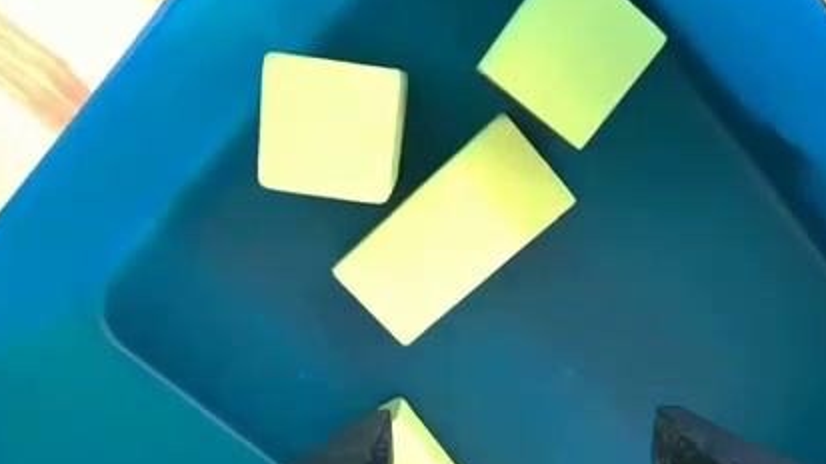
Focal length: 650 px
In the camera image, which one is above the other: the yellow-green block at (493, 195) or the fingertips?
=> the yellow-green block at (493, 195)
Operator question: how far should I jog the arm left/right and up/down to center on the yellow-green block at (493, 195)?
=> left: 0.2 inches; up: 1.1 inches
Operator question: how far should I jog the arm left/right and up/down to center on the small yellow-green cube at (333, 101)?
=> left: 1.6 inches; up: 2.0 inches
